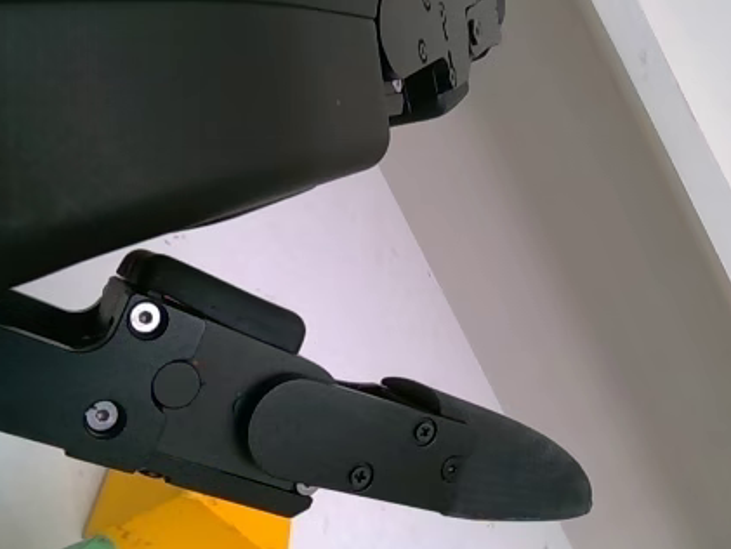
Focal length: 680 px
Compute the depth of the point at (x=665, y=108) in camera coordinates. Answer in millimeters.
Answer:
466 mm
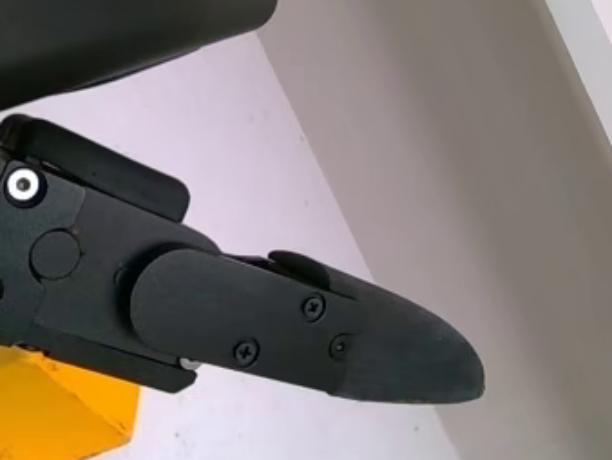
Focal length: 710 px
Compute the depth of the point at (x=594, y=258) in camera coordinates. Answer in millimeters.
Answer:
614 mm
